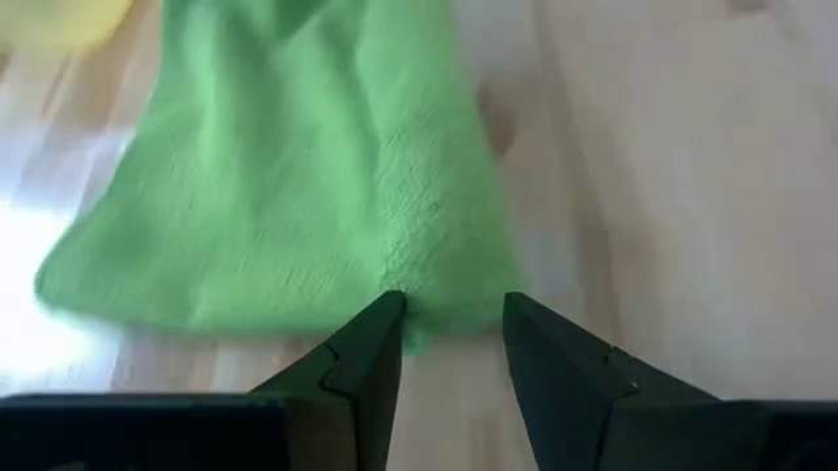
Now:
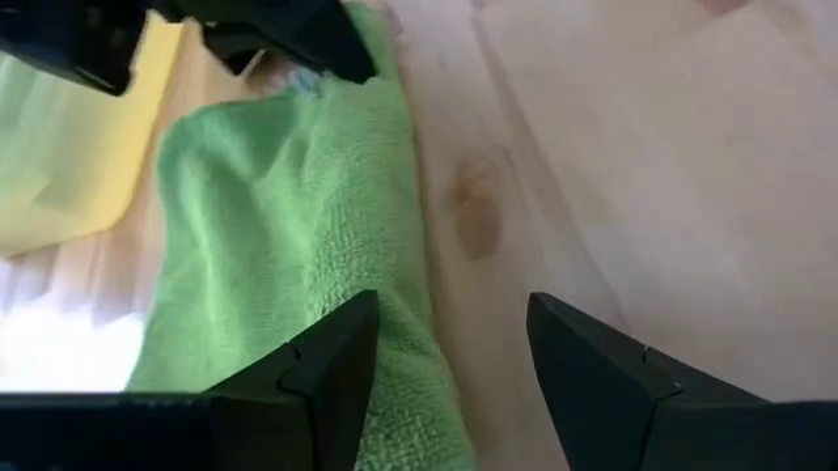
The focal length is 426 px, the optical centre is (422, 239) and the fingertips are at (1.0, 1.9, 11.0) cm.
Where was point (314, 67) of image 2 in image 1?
out of view
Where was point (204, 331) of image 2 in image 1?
[193, 174]
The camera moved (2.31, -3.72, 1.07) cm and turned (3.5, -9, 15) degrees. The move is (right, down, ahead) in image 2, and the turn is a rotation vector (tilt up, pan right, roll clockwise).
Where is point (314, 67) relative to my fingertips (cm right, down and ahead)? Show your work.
Same point in image 1: out of view, so can't triangulate
Estimated depth ≈ 19.6 cm
Right of the camera = (x - centre x) × depth / focal length = (314 - 422) × 19.6 / 426 = -5.0 cm
Down from the camera = (y - centre y) × depth / focal length = (67 - 239) × 19.6 / 426 = -7.9 cm
Offset = (right, down, depth) - fingertips = (-5.0, -7.9, 19.6) - (1.0, 1.9, 11.0) = (-6.0, -9.8, 8.6) cm
Would the fingertips close on that exact spot? no
